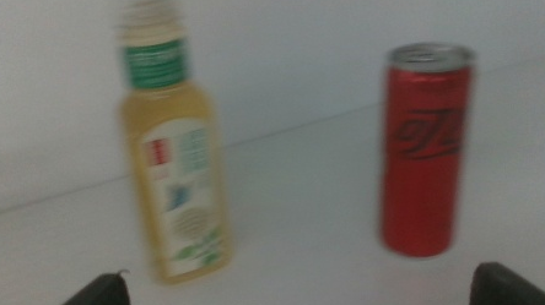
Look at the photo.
(1) Depth to the spot at (285,276), please. Answer in centimeters. No need to be exact. Digits only.
Solution: 41
(2) Estimate depth: the tea bottle at (173,157). Answer in centimeters. No need to be exact. Digits only.
Solution: 37
(3) Which one is more distant from the lens: the spot at (225,102) or the can at (424,148)?
Solution: spot at (225,102)
(4) How far away from the viewer does the spot at (28,126) sit? Answer in centimeters. No need to be exact. Digits only.
Solution: 52
(5) Is it the case that the spot at (60,239) is closer to the camera than the spot at (230,115)? Yes or no?
Solution: Yes
(6) Judge whether the spot at (343,18) lies more than 90 cm away from the camera. Yes or no?
Solution: No
(7) The spot at (341,154) is how far from the camera? Answer in centimeters. No need to be exact. Digits only.
Solution: 58
